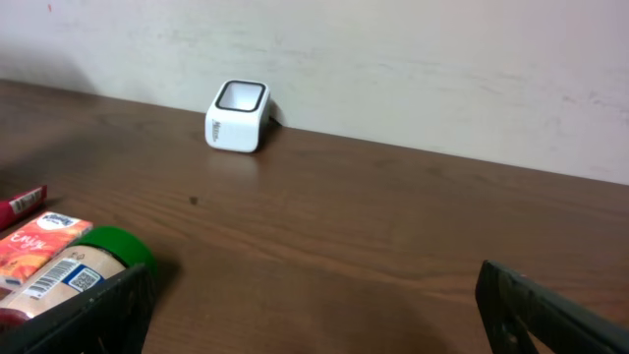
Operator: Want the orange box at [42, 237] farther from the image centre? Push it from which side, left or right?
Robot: right
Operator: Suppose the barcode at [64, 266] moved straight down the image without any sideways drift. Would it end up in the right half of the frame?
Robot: no
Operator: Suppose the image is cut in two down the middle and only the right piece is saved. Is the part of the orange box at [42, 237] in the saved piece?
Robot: no
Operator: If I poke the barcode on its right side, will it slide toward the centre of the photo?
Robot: no
